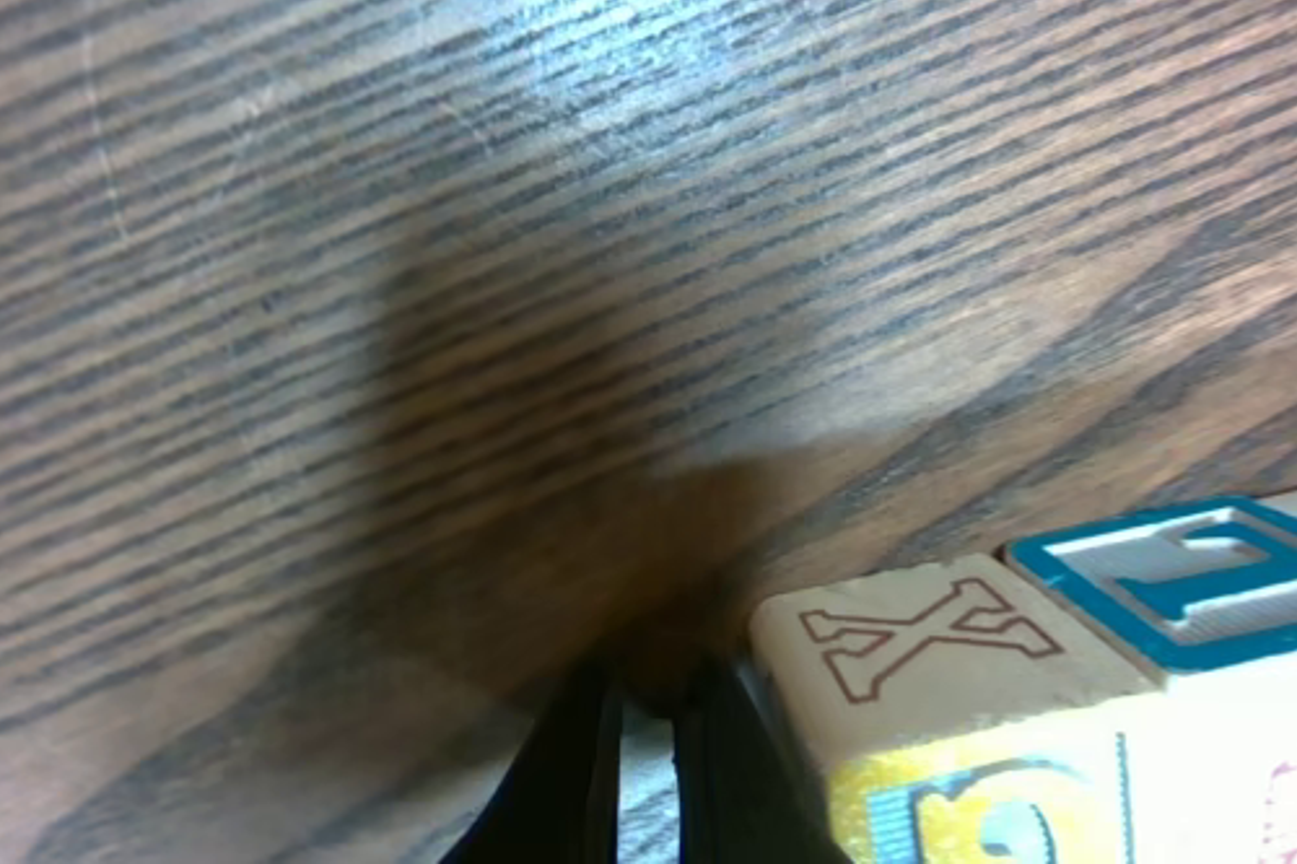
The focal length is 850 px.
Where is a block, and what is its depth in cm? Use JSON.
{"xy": [958, 699], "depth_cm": 7.5}
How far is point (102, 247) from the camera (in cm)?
8.2
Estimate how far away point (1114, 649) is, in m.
0.078
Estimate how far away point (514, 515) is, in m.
0.091
